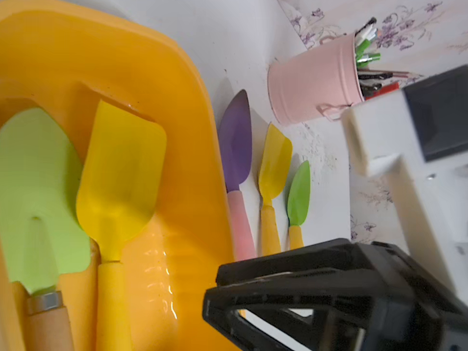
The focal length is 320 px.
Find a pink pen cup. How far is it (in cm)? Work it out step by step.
Pixel: (313, 83)
Edges: (268, 88), (357, 74)
Size in pixels = √((357 - 268)² + (88 - 74)²) = 90 px
Real size ≈ 11.5 cm
Distance = focal length · real size / size in pixels = 320 · 11.5 / 90 = 40.9 cm
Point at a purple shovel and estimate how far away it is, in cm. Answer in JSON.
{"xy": [236, 147], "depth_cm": 37.9}
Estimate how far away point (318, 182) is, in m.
0.614
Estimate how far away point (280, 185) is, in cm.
44.8
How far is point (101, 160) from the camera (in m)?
0.215
